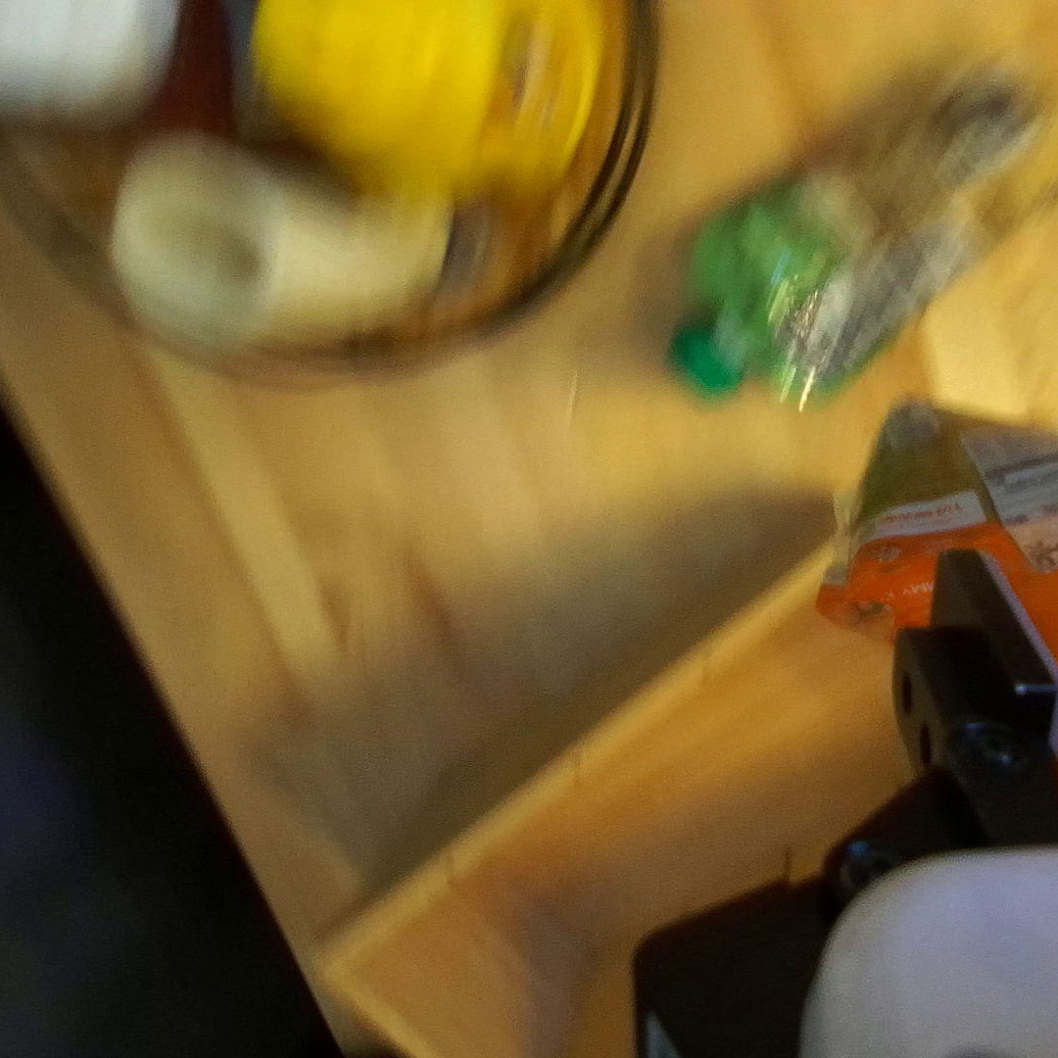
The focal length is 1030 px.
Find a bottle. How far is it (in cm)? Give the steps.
Pixel: (833, 251)
Edge pixels: (688, 381), (1023, 84)
Size in pixels = √((1023 − 688)² + (381 − 84)²) = 448 px
Actual size ≈ 14.5 cm
Depth = focal length × actual size ÷ size in pixels = 1030 × 14.5 ÷ 448 = 33.3 cm
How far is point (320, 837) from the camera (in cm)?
51.4
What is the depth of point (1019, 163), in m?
0.325
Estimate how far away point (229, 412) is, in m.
0.434
